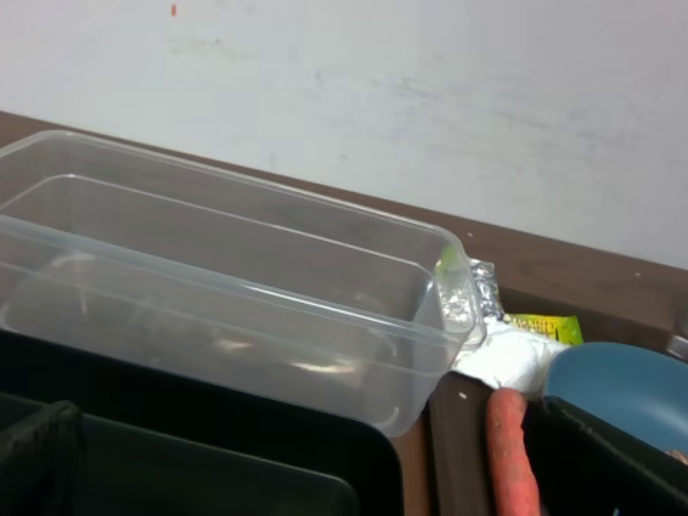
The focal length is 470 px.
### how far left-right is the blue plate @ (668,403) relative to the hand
right: 272 millimetres

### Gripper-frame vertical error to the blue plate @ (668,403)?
down: 178 millimetres

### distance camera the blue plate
roughly 347 millimetres

